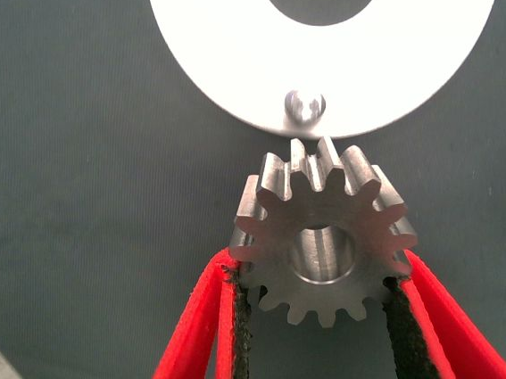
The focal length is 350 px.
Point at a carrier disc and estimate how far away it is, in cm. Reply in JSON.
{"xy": [217, 66], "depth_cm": 13.4}
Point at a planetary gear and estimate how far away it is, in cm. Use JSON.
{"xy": [323, 235], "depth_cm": 9.3}
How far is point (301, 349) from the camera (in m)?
0.18
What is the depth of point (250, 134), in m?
0.15
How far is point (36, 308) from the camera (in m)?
0.17
